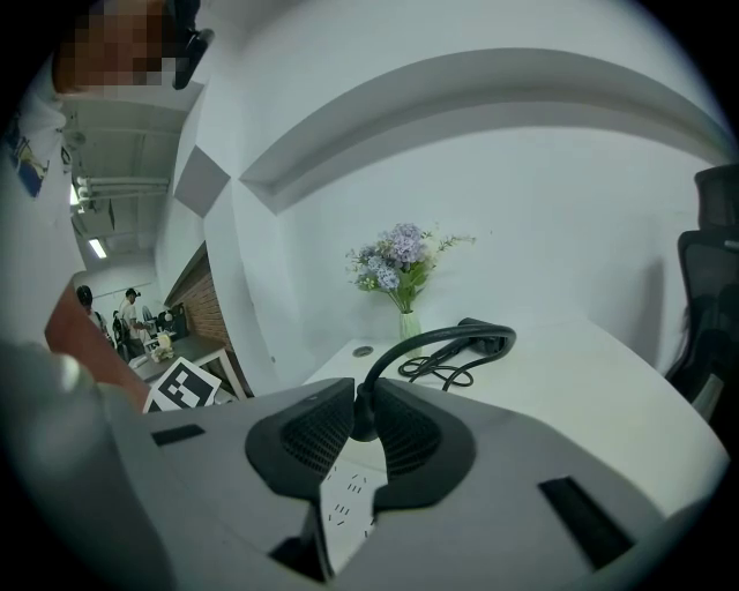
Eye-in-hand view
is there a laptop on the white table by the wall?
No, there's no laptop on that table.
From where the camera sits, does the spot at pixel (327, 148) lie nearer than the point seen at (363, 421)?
no
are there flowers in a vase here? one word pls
Yes
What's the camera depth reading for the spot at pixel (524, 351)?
Seen from the camera, the spot at pixel (524, 351) lies at a depth of 13.0 inches.
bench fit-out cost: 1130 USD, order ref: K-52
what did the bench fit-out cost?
The bench fit-out cost 1130 USD.
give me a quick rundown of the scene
A gripper with black ribbed fingers is over a white table, with a white power strip between or just below the fingers. A vase of flowers and a coiled black cable sit near the wall, with a black mesh chair on the right. On the left, the view opens to a room with a brick wall and people in the background.
